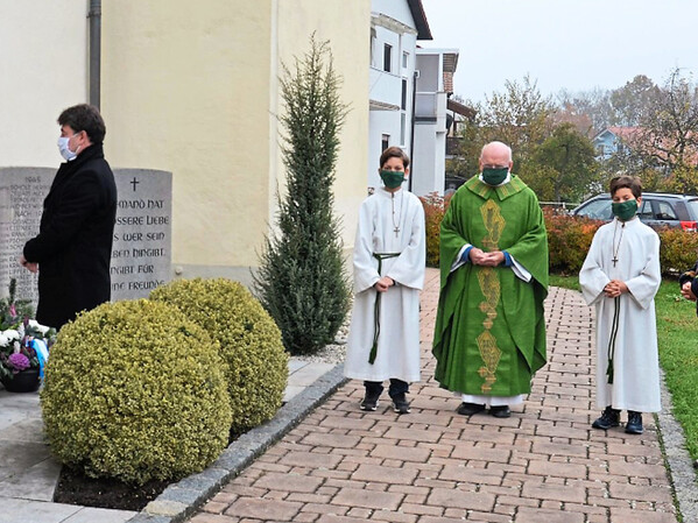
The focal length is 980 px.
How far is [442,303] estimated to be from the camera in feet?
25.6

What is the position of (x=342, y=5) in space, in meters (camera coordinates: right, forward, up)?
(-0.10, 14.13, 3.70)

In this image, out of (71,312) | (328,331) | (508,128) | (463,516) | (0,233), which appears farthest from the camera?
(508,128)

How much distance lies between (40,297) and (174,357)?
59.9 inches

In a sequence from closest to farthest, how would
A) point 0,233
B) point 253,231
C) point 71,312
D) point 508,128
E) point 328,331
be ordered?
point 71,312, point 0,233, point 328,331, point 253,231, point 508,128

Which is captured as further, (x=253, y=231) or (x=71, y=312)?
(x=253, y=231)

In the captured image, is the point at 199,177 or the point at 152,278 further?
the point at 199,177

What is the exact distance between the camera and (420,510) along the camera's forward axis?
209 inches

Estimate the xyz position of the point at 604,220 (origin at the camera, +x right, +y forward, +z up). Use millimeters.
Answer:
(5388, 20431, 862)

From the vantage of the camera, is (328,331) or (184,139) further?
(184,139)

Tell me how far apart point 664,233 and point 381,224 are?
11773mm

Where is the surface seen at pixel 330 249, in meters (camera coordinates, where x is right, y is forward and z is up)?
(-0.19, 10.20, 0.12)

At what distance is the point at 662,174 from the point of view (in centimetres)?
3591

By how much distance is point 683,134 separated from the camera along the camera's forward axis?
3459 cm

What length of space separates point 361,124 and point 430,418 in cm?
845

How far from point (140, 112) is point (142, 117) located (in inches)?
2.5

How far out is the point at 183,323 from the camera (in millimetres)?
5836

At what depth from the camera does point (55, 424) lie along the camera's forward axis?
17.7 ft

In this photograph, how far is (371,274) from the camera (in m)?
7.69

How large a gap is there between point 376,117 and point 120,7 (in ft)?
85.6

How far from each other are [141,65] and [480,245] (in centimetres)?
601

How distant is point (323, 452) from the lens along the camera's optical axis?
21.2 feet

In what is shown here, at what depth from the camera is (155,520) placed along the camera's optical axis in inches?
191
